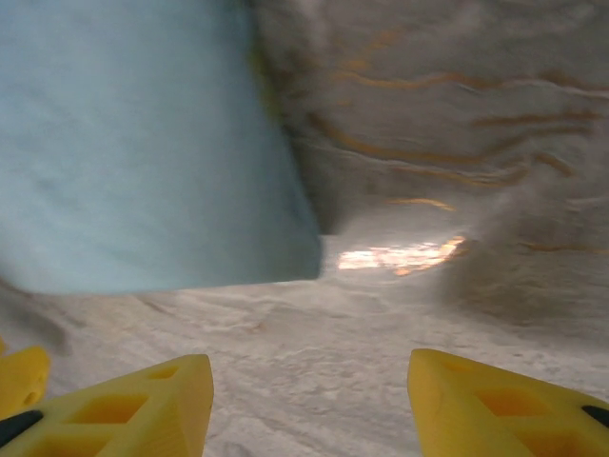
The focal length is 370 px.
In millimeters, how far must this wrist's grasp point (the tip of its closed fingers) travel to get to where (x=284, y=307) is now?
43

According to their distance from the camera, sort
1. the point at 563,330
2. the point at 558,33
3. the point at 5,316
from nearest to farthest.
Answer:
the point at 558,33
the point at 563,330
the point at 5,316

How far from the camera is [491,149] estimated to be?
0.081 metres

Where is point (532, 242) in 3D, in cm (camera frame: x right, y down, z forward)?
(5.3, 0.3, 8.6)

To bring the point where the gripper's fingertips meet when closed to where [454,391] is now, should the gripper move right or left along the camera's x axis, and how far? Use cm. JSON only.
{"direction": "right", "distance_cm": 2.7}

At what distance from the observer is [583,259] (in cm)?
8.2

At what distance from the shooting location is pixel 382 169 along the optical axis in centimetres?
9.5

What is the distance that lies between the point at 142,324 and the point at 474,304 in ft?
0.535

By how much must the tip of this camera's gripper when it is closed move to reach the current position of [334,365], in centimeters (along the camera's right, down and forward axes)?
(1.0, 1.5, 4.3)

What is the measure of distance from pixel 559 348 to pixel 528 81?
0.067 m

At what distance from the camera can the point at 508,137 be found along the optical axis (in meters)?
0.078

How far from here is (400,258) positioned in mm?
104

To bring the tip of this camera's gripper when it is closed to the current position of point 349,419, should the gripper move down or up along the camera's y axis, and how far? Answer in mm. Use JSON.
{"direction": "down", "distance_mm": 40}

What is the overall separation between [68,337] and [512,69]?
29.1cm

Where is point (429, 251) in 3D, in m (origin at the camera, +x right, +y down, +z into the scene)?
(0.033, 0.006, 0.099)

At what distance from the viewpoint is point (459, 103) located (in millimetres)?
80

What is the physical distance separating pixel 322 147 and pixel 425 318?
0.058 metres

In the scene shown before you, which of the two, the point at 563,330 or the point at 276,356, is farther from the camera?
the point at 276,356

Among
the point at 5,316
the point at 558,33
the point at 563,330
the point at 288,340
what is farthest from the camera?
the point at 5,316

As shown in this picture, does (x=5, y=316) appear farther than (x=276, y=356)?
Yes

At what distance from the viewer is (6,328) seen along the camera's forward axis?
0.311m

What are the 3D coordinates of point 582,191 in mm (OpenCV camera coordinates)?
(58, -8, 76)

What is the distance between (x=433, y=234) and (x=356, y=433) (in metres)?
0.098

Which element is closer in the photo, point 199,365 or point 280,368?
point 199,365

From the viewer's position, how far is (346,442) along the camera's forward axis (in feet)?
0.509

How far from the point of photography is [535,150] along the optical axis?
0.253 feet

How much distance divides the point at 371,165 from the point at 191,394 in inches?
2.70
